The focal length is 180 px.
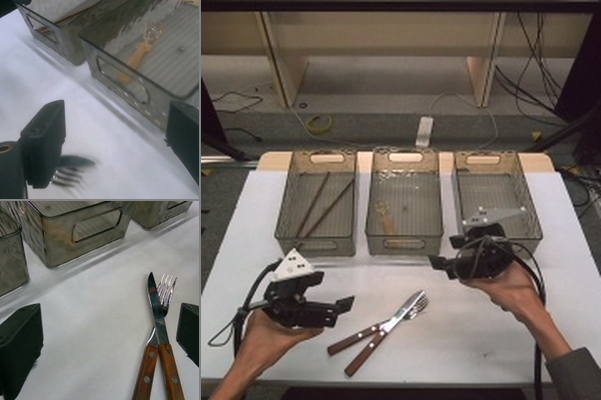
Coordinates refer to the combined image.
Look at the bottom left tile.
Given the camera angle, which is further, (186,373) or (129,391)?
(186,373)

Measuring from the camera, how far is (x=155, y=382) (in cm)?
18.3

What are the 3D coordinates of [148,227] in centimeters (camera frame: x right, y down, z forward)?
(8.9, -13.2, 32.6)

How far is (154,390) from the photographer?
17.8 centimetres

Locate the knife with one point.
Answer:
(156, 313)

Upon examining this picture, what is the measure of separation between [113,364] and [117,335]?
0.03 meters

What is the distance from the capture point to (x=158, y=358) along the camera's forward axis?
7.75 inches

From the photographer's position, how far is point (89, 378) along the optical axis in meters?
0.17

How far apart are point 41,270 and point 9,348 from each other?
189mm

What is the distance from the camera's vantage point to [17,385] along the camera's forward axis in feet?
0.23

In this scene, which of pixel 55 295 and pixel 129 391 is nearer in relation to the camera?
pixel 129 391

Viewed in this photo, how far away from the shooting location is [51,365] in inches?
6.86

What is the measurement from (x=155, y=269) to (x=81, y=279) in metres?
0.12

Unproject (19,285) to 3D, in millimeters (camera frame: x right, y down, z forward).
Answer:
(-96, -17, 214)

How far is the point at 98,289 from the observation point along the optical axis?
0.24 meters

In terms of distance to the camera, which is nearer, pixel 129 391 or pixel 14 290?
pixel 129 391

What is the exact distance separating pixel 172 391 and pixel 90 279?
0.517 ft

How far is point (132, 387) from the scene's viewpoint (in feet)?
0.58
